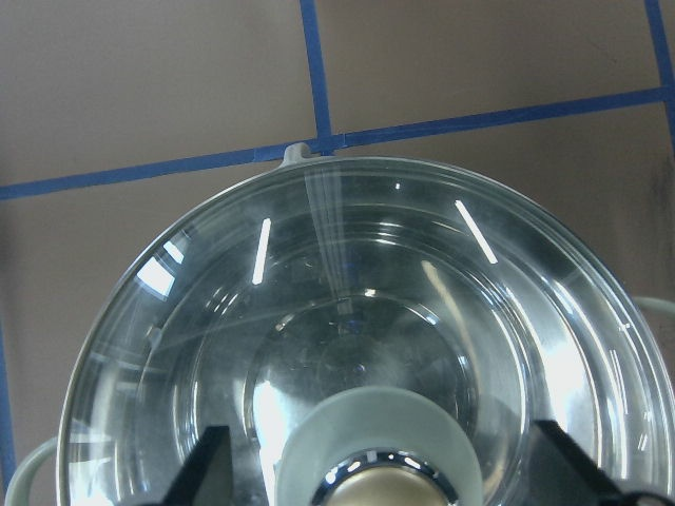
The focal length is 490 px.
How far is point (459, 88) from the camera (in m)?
0.34
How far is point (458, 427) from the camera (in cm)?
16.4
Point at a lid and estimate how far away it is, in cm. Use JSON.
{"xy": [310, 305], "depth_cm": 27.6}
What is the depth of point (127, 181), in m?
0.33
